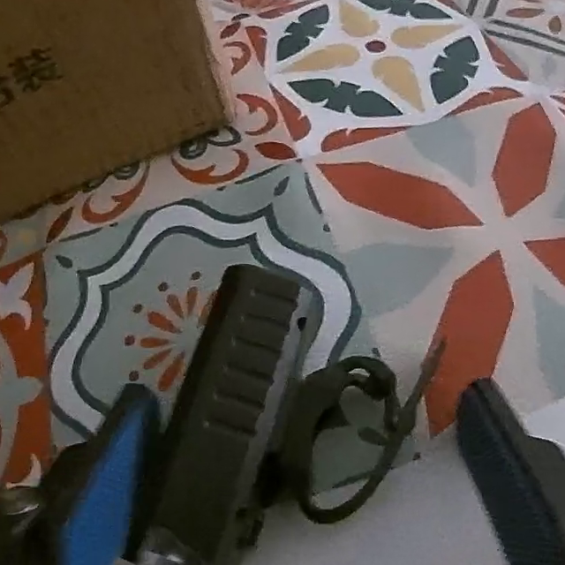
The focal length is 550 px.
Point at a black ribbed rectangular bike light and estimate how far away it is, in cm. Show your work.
Pixel: (233, 419)
Opposite edges: (172, 406), (282, 437)
Apparent size = √((282 - 172)² + (437 - 406)²) = 114 px
Real size ≈ 2.3 cm
Distance from the camera = focal length · real size / apparent size = 550 · 2.3 / 114 = 11.1 cm
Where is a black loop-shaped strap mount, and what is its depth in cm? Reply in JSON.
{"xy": [352, 446], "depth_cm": 12.2}
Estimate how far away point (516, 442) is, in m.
0.089
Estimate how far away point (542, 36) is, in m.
0.198
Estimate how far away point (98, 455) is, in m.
0.087
